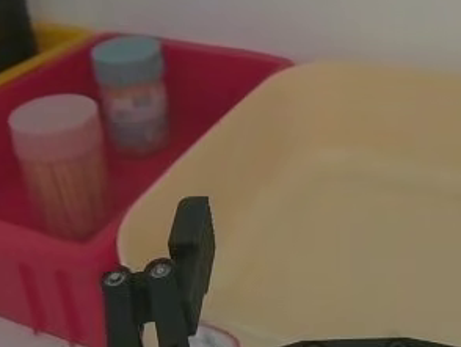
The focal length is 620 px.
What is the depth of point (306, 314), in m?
0.335
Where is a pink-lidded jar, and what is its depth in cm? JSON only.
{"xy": [55, 127], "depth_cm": 34.8}
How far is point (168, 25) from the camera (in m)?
0.508
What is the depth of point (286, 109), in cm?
43.3
